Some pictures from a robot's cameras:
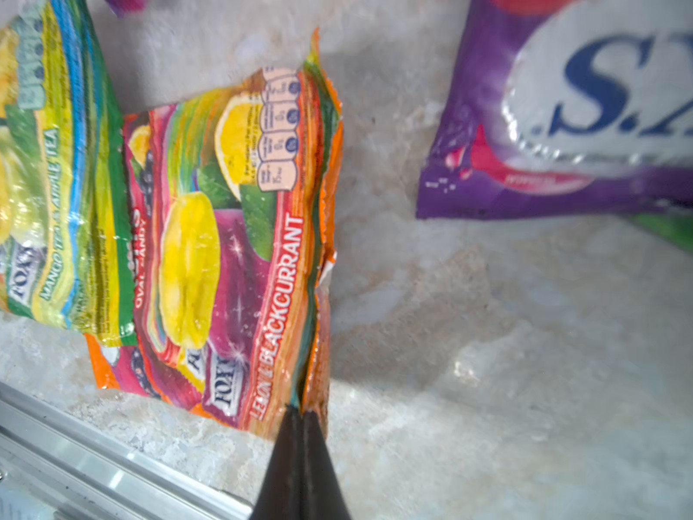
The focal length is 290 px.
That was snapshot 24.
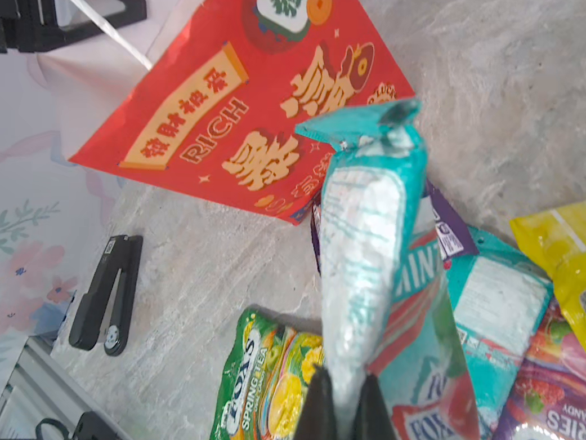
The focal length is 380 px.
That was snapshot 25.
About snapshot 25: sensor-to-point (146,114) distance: 24.5 cm
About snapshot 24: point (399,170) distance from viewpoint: 11.6 cm
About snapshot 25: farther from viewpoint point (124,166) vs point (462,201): point (462,201)
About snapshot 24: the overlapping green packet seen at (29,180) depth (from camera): 10.1 cm
